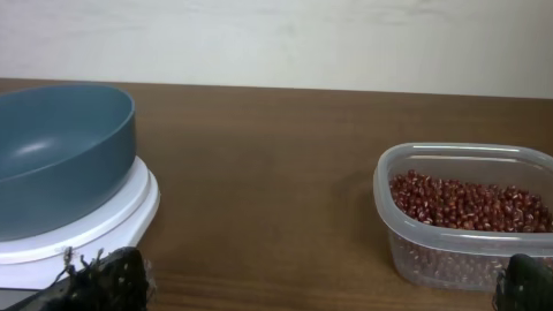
How far forward is the bowl at 47,135, measured from the fingertips along where the gripper points?
Roughly 25.5 cm.
Fingertips to the scale at 12,267: how far?
The gap is 29.6 cm.
How far do I shift left or right to line up with the bowl at 47,135?
That's 27.5 cm to the left.
